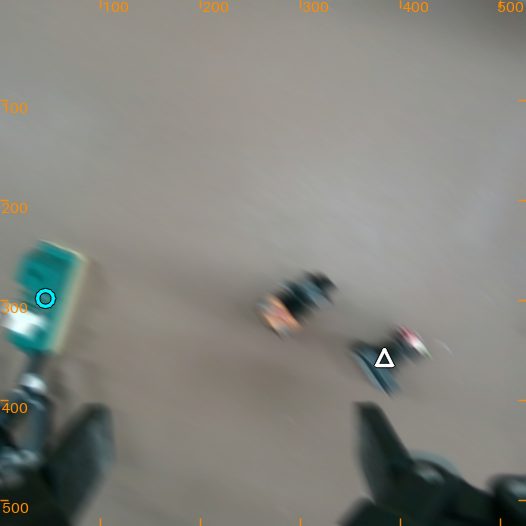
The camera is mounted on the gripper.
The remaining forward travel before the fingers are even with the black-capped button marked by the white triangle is 257 mm.
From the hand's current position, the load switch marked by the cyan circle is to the left.
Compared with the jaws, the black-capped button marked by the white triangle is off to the right.
